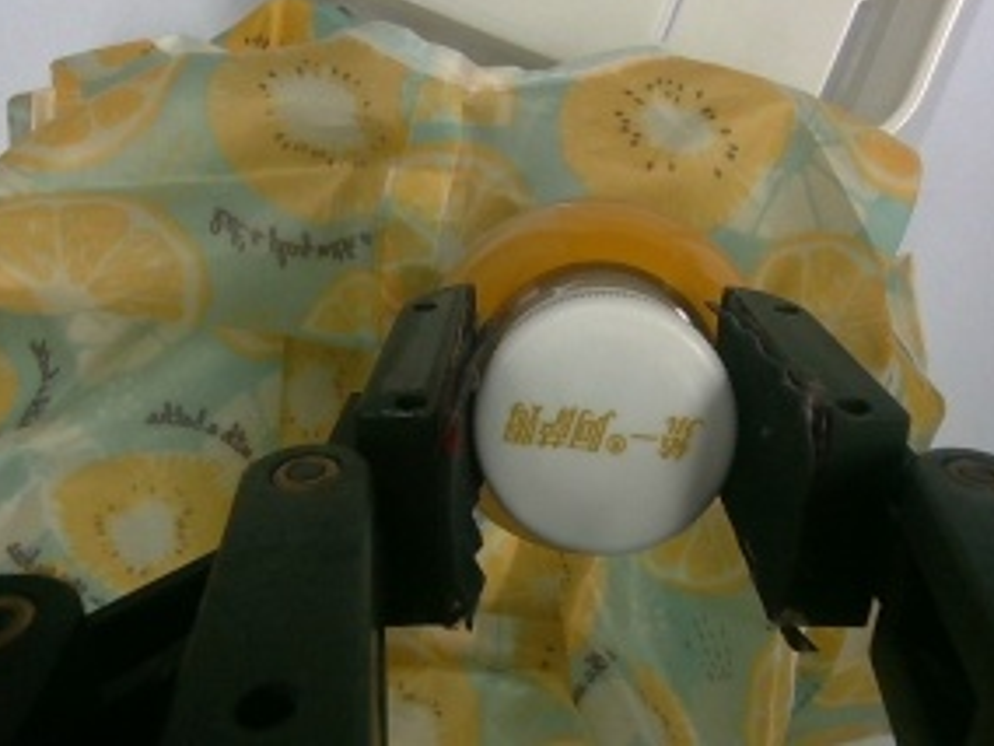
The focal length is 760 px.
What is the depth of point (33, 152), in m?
0.153
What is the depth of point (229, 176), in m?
0.150
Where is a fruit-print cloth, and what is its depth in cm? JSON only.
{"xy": [246, 183], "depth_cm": 15.0}
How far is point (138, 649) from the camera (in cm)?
6.5
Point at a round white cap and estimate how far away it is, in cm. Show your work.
Position in the image: (603, 415)
Opposite edges: (603, 285), (603, 551)
Size in pixels = 551 - 285 = 266 px
Real size ≈ 3.2 cm
Depth = focal length · real size / size in pixels = 760 · 3.2 / 266 = 9.1 cm
